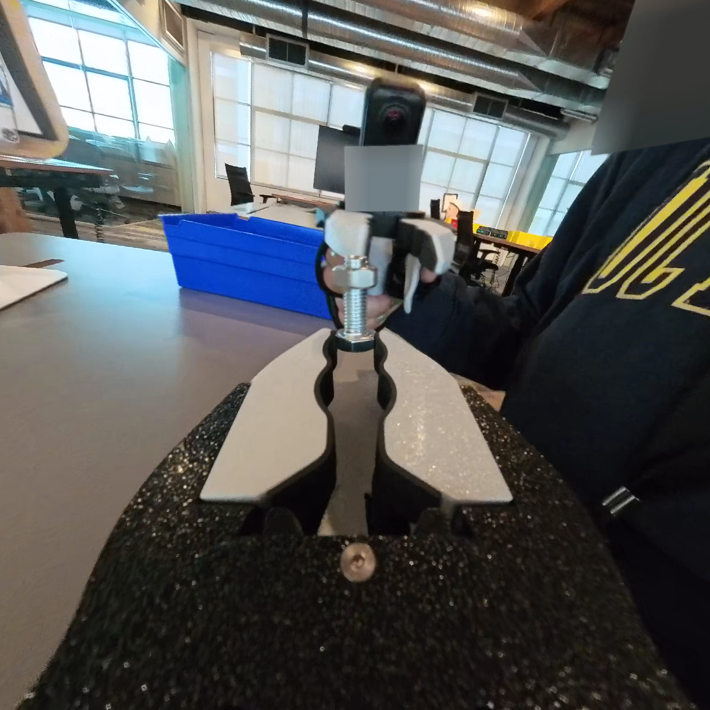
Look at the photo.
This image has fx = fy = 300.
(1) whether the surface at (56, 4) is farther from the viewer than the surface at (299, 452)
Solution: Yes
(2) whether the surface at (408, 352) is farther from the viewer than the surface at (179, 362)
Solution: No
(3) whether the surface at (330, 532) is farther from the viewer than the surface at (129, 17)
Solution: No
(4) Give the 3D distance separating the surface at (129, 17) and the surface at (237, 237). Say it as you would aloud.
Solution: Two hundred thirty-five inches
(5) Depth to the surface at (237, 237), please. Say it as you would aloud.
Solution: Sixteen inches
(6) Could you work out the distance between the surface at (408, 352) and the surface at (179, 362)? Say it as you would aloud.
Solution: Ten inches
